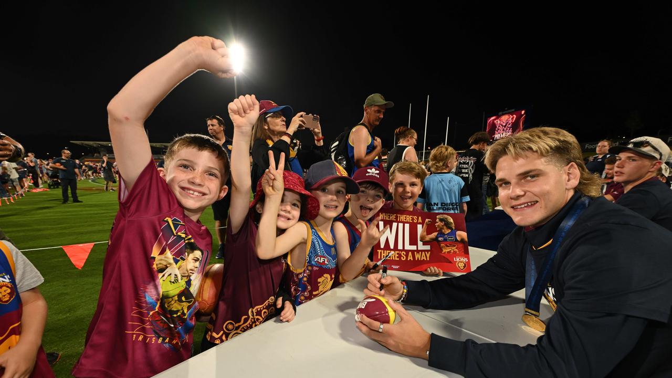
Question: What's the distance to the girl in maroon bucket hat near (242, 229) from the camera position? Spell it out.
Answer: One hundred two centimetres

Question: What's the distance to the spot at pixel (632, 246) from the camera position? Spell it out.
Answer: Sixty-nine centimetres

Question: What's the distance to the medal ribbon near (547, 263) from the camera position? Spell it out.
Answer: Eighty-seven centimetres

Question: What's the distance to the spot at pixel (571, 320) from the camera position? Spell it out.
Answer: Sixty-eight centimetres

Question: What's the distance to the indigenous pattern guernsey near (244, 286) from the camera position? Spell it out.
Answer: One hundred three centimetres

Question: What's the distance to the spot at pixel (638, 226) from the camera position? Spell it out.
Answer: Seventy-one centimetres

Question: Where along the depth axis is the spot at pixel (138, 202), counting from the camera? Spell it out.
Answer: Eighty-one centimetres

